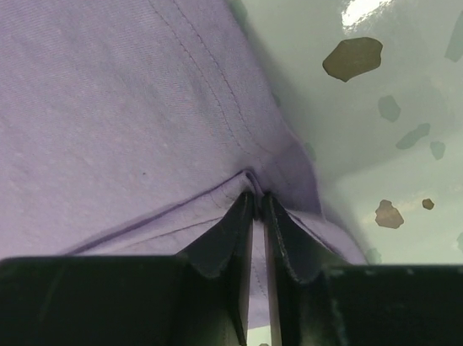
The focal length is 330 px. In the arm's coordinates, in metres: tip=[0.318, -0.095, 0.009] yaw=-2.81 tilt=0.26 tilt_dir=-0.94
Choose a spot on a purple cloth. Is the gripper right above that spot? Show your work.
Purple cloth: pixel (132, 118)
Where the gripper would land: (258, 195)
Offset right in the image ≈ -0.051 m
Offset up in the image ≈ 0.038 m
Image right, in the arm's axes = (cos(yaw), sin(yaw)) = (cos(-2.81), sin(-2.81)) = (-0.946, -0.326)
Image up, in the arm's axes = (-sin(yaw), cos(yaw)) = (0.326, -0.946)
Move = offset right × image right + offset up × image up = -0.051 × (-0.946, -0.326) + 0.038 × (0.326, -0.946) = (0.061, -0.019) m
Goal = tip + move = (0.318, -0.095) + (0.061, -0.019) = (0.379, -0.114) m
Length of the move = √(0.061² + (-0.019)²) = 0.064 m
Lined up (within 0.02 m)? 0.064 ≥ 0.02, so no
